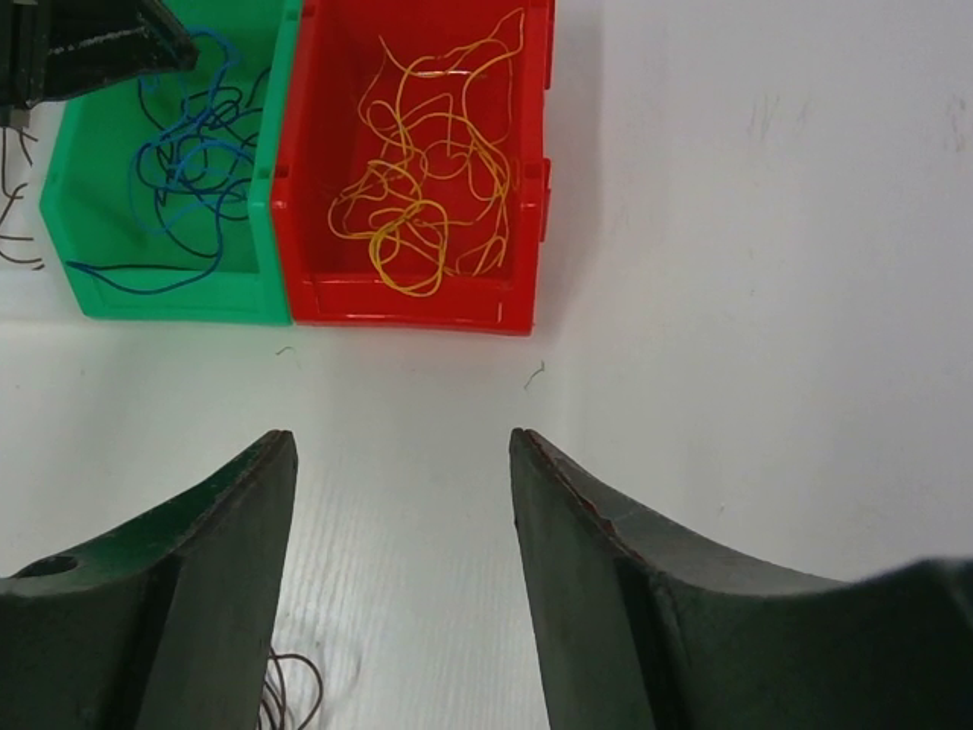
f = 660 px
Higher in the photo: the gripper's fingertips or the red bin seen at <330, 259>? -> In the photo, the red bin seen at <330, 259> appears higher than the gripper's fingertips.
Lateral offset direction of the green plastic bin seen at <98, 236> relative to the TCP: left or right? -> Measured against the claw, the green plastic bin seen at <98, 236> lies left.
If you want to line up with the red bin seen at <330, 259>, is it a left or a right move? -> Relative to my fingers, the red bin seen at <330, 259> is on my left.
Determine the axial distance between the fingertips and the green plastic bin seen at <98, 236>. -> In the pointing direction, the distance still to close between the jaws and the green plastic bin seen at <98, 236> is 0.194 meters.
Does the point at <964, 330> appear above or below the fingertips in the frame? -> In the frame, the point at <964, 330> is above the fingertips.
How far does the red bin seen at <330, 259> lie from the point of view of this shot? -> The distance from the camera to the red bin seen at <330, 259> is 0.337 meters.
